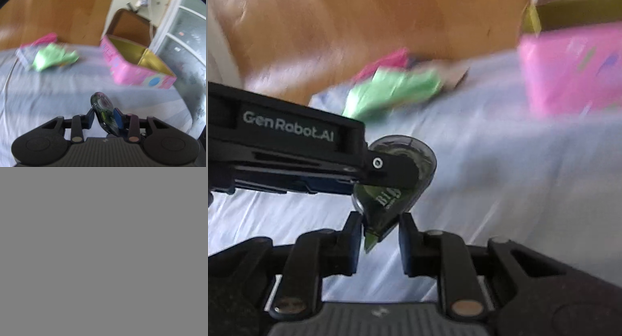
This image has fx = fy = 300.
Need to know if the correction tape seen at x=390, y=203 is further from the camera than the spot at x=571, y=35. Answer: No
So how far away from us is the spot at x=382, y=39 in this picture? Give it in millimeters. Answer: Depth: 577 millimeters.
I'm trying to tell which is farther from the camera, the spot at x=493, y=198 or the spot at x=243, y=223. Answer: The spot at x=243, y=223 is farther.
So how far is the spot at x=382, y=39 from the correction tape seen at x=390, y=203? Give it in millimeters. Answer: It's about 518 millimeters.
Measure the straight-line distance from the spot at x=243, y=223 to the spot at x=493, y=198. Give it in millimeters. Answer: Estimated: 239 millimeters.
